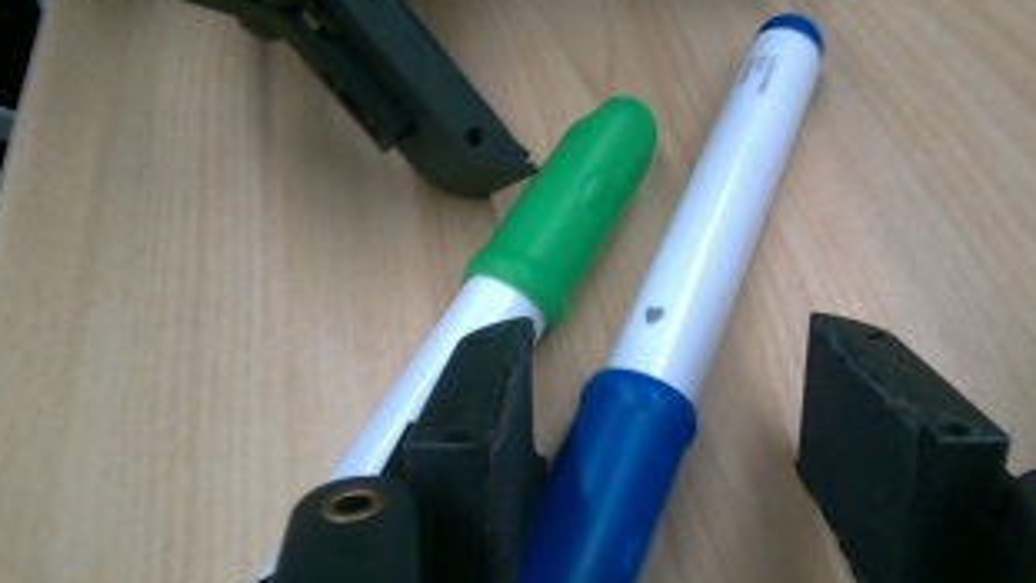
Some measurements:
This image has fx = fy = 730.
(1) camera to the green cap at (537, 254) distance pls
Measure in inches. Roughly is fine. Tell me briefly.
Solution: The estimated depth of the green cap at (537, 254) from the camera is 4 in.
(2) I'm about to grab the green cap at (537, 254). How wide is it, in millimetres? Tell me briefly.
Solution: Edge to edge, the green cap at (537, 254) spans 15 mm.
